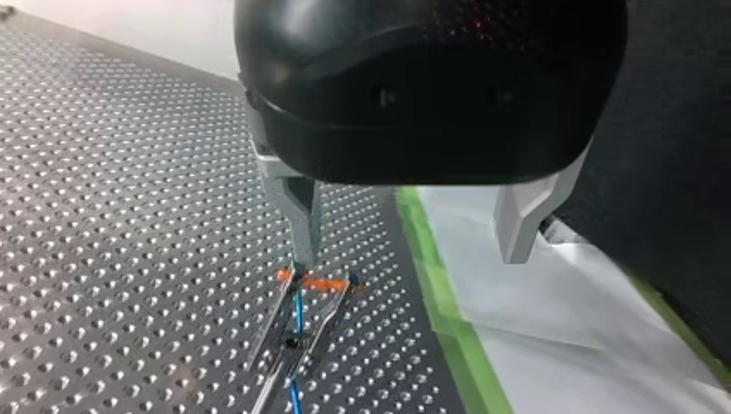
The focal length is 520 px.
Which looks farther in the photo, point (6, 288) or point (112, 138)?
point (112, 138)

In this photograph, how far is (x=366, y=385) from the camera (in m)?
0.41

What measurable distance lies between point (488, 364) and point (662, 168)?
0.47 meters

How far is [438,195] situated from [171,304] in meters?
0.46

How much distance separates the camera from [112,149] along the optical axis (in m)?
0.53

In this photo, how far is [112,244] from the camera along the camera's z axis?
16.64 inches

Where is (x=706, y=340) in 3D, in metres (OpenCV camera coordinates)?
(0.481, 0.169, 0.754)

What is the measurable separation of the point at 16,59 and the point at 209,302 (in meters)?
0.42

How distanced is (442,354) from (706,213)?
19.89 inches

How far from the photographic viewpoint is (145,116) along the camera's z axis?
23.96 inches

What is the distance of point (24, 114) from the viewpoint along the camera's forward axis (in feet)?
1.70

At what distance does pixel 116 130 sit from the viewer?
561 millimetres

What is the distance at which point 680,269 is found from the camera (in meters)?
0.78

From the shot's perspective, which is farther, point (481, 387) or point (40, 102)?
point (40, 102)

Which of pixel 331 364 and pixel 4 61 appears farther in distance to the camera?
pixel 4 61

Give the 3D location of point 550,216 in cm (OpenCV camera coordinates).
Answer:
(31.5, -1.2, 92.2)

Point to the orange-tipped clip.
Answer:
[314,283]

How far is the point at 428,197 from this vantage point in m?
0.75
